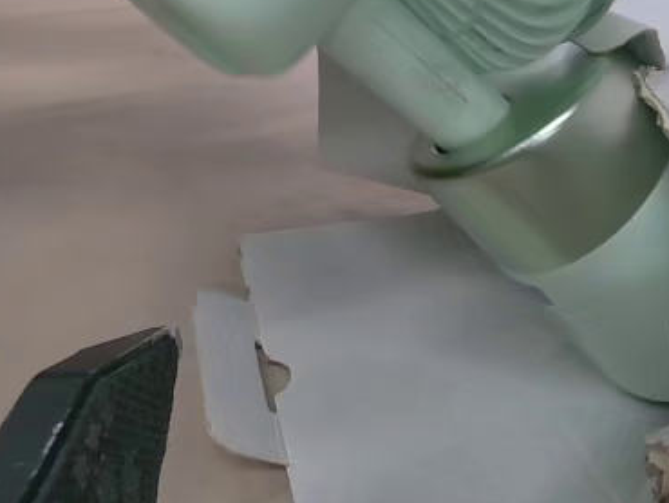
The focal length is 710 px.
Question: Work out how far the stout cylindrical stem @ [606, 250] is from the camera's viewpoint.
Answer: 6.8 inches.

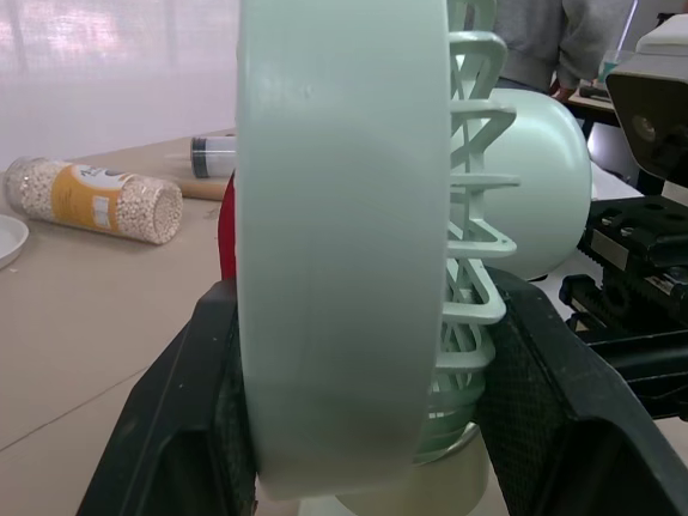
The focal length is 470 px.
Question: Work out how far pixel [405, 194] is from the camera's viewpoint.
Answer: 2.2 inches.

